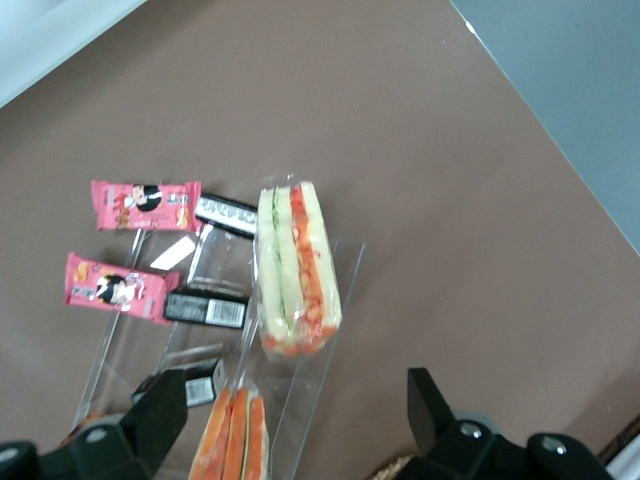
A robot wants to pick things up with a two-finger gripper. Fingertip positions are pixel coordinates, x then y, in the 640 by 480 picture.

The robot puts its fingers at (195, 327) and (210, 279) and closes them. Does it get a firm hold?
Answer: Yes

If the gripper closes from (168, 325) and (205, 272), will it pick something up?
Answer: Yes

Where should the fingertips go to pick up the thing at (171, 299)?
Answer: [[208, 330], [217, 278]]

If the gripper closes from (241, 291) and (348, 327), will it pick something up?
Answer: Yes

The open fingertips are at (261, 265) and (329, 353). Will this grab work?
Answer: No

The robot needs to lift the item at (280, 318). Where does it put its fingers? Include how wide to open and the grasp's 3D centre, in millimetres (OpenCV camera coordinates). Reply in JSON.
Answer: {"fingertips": [[251, 296], [345, 288]], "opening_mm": 67, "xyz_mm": [-18, 37, 276]}

